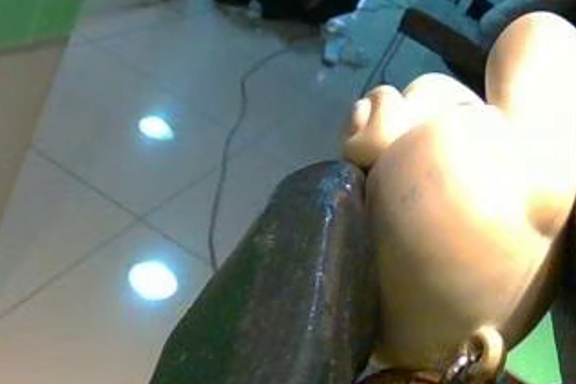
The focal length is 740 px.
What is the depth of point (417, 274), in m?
0.080
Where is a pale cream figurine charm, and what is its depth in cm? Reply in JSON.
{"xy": [471, 185], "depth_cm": 8.1}
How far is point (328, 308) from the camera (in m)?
0.065
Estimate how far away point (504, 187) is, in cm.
8.1
